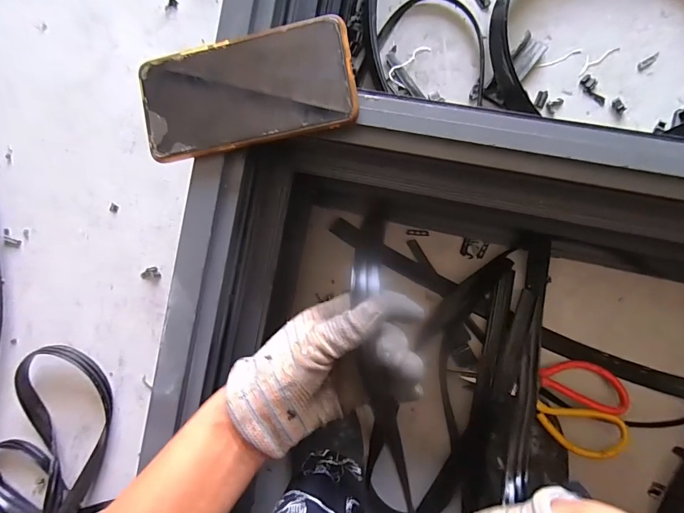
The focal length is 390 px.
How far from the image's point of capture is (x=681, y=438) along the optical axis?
1.531ft

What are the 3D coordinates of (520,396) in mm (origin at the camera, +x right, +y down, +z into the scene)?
(208, 162, 461)

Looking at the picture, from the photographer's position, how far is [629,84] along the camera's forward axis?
1.500 ft

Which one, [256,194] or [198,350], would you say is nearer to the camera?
[198,350]

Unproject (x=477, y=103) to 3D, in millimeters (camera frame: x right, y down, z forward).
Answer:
(168, -191, 482)

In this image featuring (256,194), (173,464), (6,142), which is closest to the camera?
(173,464)

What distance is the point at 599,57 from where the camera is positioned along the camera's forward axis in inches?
18.19

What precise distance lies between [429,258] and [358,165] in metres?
0.180

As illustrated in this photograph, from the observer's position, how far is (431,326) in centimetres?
50.4

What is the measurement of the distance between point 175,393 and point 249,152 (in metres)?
0.196

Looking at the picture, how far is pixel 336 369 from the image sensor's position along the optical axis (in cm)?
29.9

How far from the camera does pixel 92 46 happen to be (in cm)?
56.6

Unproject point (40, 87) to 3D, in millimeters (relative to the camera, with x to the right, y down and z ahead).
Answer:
(-445, -250, 582)

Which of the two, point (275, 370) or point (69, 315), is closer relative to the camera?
point (275, 370)

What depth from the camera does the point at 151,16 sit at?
0.552m

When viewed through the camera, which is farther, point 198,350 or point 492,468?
point 492,468

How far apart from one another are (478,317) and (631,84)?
13.01 inches

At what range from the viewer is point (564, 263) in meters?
0.479

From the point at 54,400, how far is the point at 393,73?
0.669 m

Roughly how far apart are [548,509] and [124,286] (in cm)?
56.9

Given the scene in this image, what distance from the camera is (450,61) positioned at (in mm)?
486

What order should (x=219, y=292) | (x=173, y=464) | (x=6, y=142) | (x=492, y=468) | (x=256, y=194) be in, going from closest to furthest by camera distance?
(x=173, y=464), (x=219, y=292), (x=256, y=194), (x=492, y=468), (x=6, y=142)

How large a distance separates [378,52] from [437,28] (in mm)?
79
